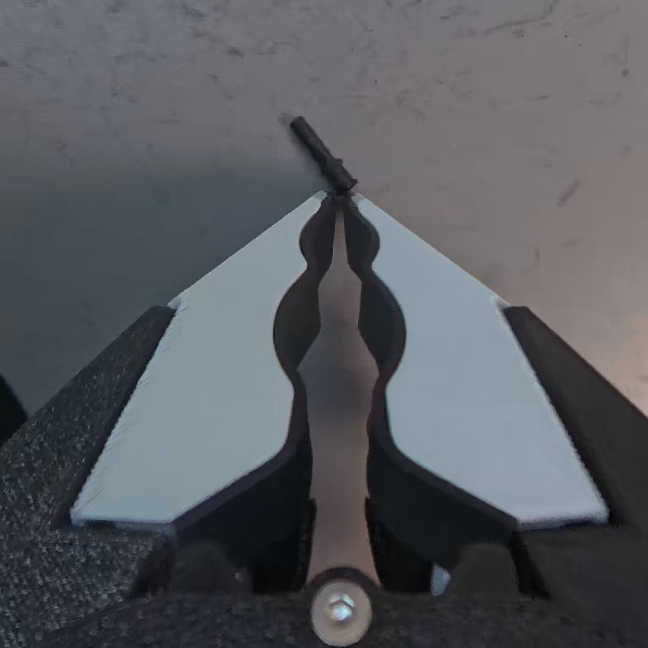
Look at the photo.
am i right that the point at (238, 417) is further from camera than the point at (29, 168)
no
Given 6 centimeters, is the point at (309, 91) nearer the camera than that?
no
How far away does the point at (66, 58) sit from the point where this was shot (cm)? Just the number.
15.0
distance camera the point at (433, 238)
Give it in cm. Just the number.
15.3
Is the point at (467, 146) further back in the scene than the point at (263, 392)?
yes
